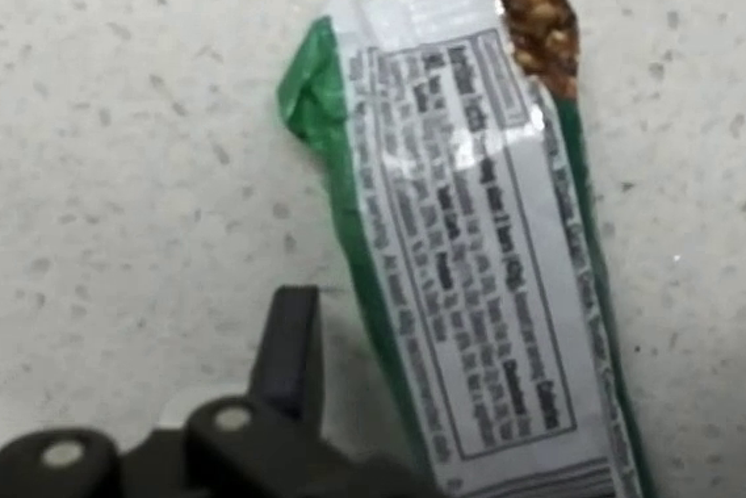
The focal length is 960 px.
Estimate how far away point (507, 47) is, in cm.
15.2
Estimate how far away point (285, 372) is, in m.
0.13
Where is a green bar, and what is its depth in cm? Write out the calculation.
Location: (482, 275)
Endpoints: (350, 271), (594, 230)
Span in the image = sqrt((594 - 350)^2 + (271 - 230)^2) = 247 px
Physical span: about 3.8 cm
Depth = focal length * physical span / span in the image = 960 * 3.8 / 247 = 14.8 cm
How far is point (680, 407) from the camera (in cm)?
17.9
